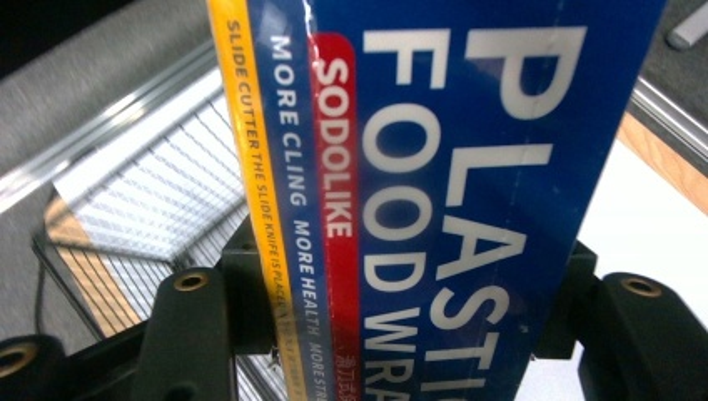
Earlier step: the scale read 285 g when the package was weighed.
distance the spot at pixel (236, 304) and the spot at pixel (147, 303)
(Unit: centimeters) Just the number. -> 35.2
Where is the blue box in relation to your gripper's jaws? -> The blue box is between the gripper's two black jaws.
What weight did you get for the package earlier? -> 285 g
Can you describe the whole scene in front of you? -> My gripper is around a mostly blue box of plastic food wrap, with red and yellow stripes and white lettering. Behind it are a black wire basket or rack, white surfaces with wood-coloured edges, and a grey area with metal rails.
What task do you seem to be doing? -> Gripping a box of food wrap
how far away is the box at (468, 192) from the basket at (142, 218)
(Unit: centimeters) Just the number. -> 40.9
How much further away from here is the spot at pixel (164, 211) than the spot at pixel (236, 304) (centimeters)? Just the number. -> 31.2
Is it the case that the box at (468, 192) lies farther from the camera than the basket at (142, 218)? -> no
